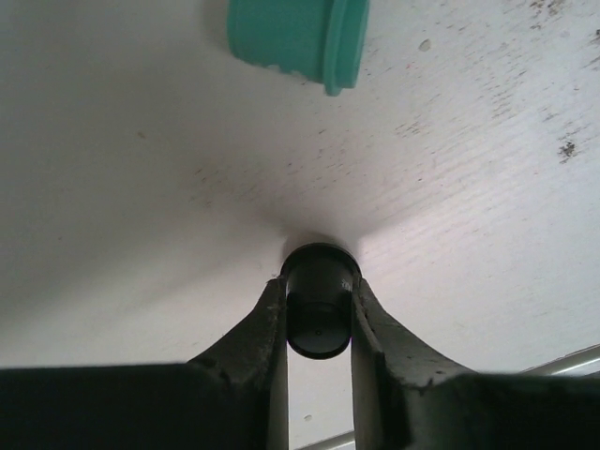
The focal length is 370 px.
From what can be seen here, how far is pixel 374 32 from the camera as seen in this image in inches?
5.31

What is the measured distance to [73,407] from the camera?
3.6cm

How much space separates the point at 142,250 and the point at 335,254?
9.6cm

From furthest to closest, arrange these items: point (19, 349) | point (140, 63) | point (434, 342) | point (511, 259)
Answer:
point (19, 349)
point (434, 342)
point (511, 259)
point (140, 63)

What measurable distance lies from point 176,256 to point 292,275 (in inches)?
2.64

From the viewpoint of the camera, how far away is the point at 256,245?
0.17m

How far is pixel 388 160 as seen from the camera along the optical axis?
0.15 m

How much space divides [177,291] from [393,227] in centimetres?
11.3

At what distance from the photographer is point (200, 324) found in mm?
197

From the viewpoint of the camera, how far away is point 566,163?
5.80 inches

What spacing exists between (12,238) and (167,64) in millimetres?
123

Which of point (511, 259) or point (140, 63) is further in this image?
point (511, 259)

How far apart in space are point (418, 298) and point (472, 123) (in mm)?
84

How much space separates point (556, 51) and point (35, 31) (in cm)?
19.9

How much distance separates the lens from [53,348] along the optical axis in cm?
21.3

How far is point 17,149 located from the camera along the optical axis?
164mm

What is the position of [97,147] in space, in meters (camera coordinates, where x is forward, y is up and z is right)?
(0.161, 0.035, -0.090)

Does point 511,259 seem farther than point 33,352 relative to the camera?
No

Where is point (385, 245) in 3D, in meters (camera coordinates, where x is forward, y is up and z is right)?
(0.169, -0.009, 0.039)

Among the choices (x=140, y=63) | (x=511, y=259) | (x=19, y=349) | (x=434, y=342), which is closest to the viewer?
(x=140, y=63)

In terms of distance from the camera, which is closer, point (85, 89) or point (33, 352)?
point (85, 89)

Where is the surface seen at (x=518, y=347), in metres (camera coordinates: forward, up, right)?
(0.186, -0.062, 0.111)

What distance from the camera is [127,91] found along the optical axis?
15.0cm
